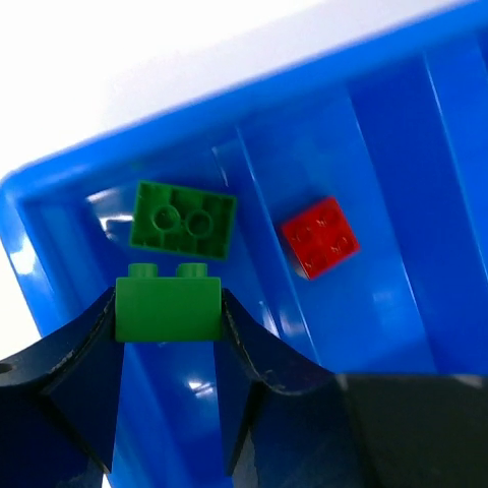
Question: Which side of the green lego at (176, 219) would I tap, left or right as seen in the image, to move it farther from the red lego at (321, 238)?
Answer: right

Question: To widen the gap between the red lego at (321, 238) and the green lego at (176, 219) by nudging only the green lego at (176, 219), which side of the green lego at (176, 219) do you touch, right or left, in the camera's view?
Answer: right

